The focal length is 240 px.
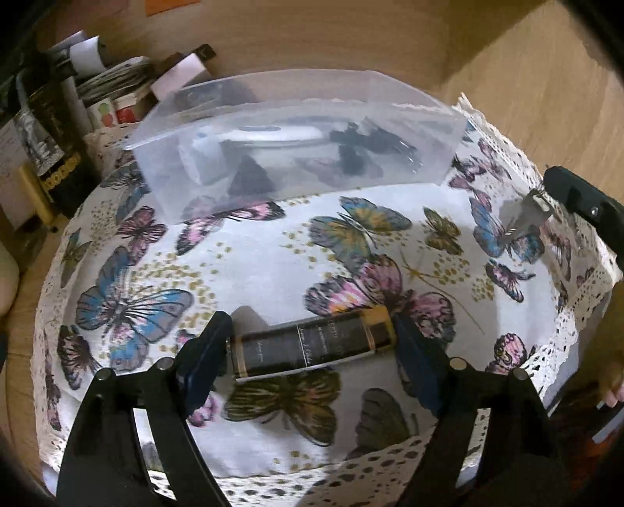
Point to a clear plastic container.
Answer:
[296,137]

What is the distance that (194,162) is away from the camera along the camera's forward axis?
4.99 inches

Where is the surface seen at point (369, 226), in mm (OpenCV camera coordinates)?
(41, -18, 167)

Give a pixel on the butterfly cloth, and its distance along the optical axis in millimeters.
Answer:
[250, 257], 145 millimeters

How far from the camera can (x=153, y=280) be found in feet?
0.427

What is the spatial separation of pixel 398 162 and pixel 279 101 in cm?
19.1

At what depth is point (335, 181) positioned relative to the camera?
7.04 inches

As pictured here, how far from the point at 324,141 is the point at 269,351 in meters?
0.128

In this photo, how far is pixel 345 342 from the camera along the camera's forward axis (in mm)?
103

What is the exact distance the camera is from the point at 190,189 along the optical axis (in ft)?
0.466

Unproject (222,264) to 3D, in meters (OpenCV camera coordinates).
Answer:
(-0.056, 0.008, 0.142)

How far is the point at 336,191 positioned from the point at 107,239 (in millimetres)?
199

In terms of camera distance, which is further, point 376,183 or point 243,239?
point 376,183

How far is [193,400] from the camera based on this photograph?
6.3 centimetres

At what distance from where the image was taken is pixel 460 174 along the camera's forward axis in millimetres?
224

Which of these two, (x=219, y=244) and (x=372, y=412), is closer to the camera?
(x=372, y=412)

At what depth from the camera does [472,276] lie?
0.472 feet

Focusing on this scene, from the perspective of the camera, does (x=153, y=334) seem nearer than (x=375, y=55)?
Yes

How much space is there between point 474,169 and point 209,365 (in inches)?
12.84
